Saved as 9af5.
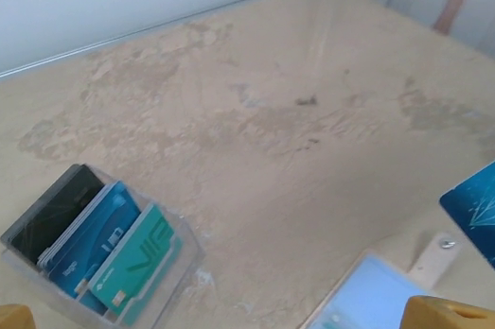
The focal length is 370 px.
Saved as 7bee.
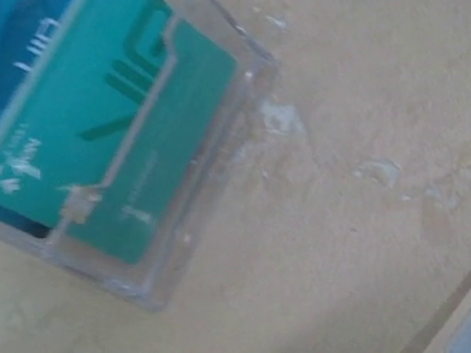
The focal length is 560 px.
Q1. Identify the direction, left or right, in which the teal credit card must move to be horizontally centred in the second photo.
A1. right

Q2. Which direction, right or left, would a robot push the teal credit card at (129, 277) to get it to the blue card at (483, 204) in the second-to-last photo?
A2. right

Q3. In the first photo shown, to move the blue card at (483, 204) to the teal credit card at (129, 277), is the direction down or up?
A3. down

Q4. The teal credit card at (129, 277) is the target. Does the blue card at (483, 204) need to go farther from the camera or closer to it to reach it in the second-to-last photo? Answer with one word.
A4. farther

